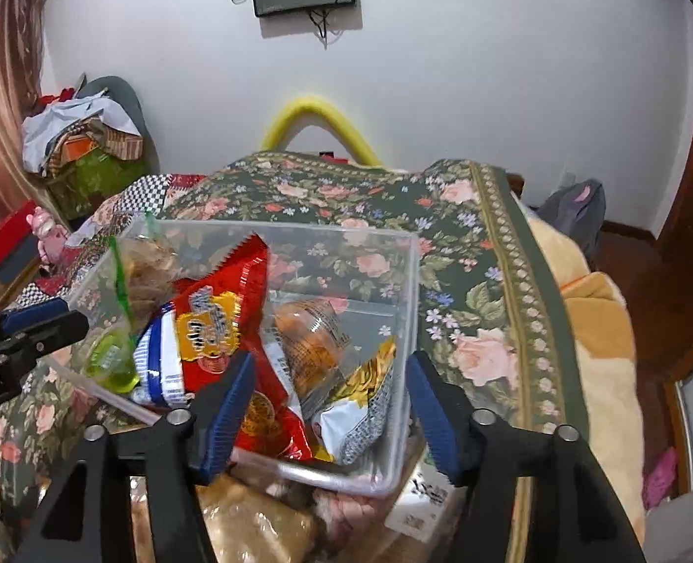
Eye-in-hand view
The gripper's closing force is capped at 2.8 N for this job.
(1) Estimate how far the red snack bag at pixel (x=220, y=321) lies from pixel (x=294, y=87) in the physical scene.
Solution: 1261 millimetres
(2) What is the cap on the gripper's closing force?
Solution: The closing force is capped at 2.8 N.
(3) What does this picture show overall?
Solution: A gripper is positioned over a clear bin of packaged snacks resting on a bed with a floral cover.
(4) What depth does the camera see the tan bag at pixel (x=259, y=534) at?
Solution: 101 millimetres
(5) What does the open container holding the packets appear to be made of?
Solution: It appears to be made of clear plastic.
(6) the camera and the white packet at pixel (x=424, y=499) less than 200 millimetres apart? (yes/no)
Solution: Yes
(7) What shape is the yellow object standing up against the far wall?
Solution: It is curved into an arch.
